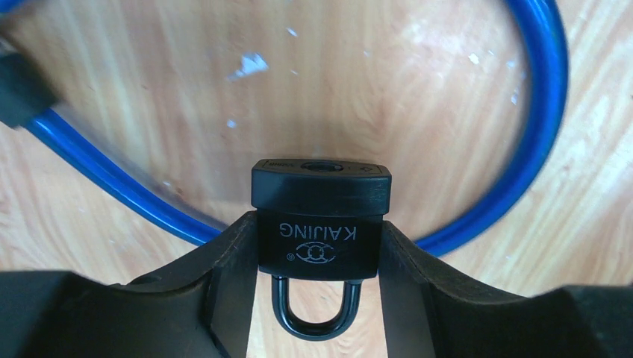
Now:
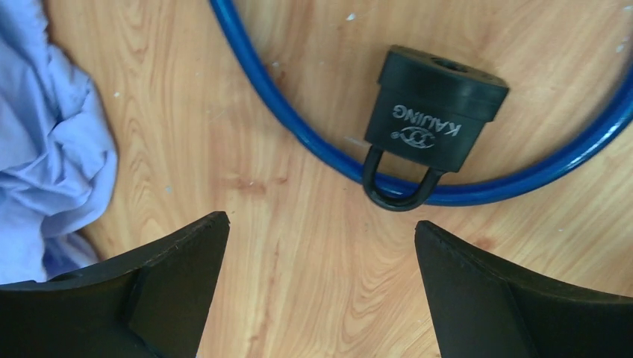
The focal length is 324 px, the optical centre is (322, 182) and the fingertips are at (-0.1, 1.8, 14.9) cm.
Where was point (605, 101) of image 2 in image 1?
[514, 149]
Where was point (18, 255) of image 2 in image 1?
out of view
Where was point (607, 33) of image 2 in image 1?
[498, 89]
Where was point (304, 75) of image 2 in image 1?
[204, 187]
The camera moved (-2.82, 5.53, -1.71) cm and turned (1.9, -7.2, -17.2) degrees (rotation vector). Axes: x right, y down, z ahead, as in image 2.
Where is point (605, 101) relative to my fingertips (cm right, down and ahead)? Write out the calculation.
Match in image 1: (514, 149)
Lens distortion: small
Corrected for the turn = (514, 149) rotated by (-1.9, 7.2, 17.2) degrees = (573, 227)
Shift in y = 227 - 101 = 126 px
Pixels from centre = 227 - 182 = 45 px
Depth = (focal length * move down - pixels from centre * move ahead) / shift = (324 * 5.53 - 45 * (-1.71)) / 126 = (1791.72 - (-76.95)) / 126 = 1868.67 / 126 = 14.8 cm
Right of the camera: about 13.2 cm
Down from the camera: about -3.7 cm
From the fingertips = (right, down, depth) - fingertips = (13.2, -3.7, 14.8) - (-0.1, 1.8, 14.9) = (13.3, -5.5, -0.1) cm
Would the fingertips close on that exact spot? no
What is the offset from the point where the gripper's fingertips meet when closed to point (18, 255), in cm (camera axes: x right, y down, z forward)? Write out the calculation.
Match in image 1: out of view, so can't triangulate
Estimated depth: about 25.5 cm
Right of the camera: about -24.3 cm
Down from the camera: about 5.8 cm
From the fingertips = (right, down, depth) - fingertips = (-24.3, 5.8, 25.5) - (-0.1, 1.8, 14.9) = (-24.2, 4.0, 10.6) cm
Would the fingertips close on that exact spot? no
